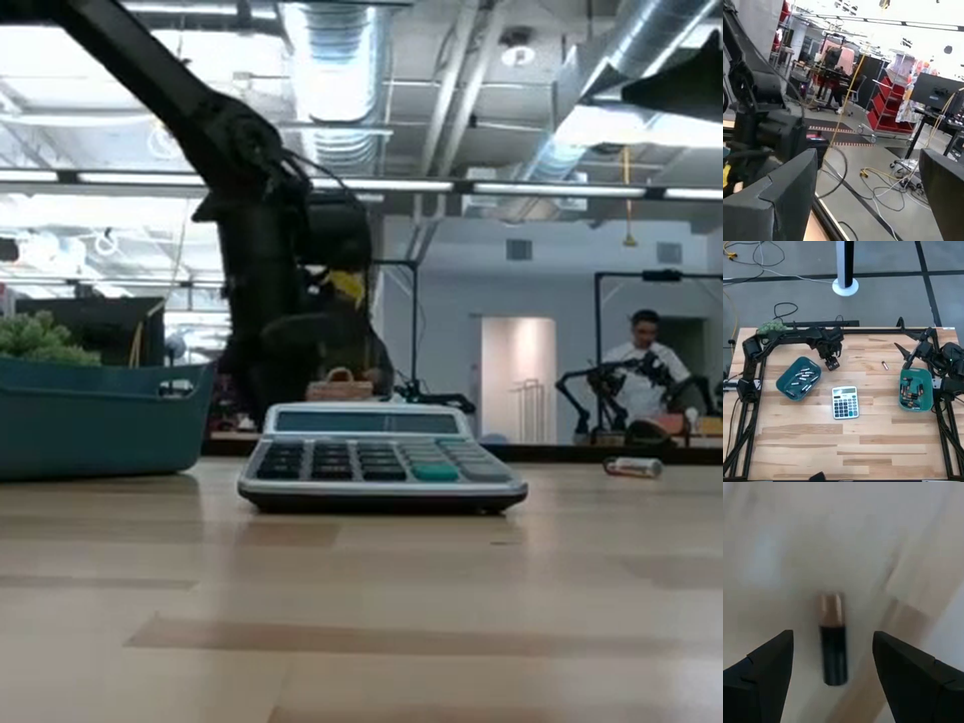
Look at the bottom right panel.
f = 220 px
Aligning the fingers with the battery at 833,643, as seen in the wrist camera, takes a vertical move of 0.006 meters down.
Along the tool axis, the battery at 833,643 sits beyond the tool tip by 0.011 meters.
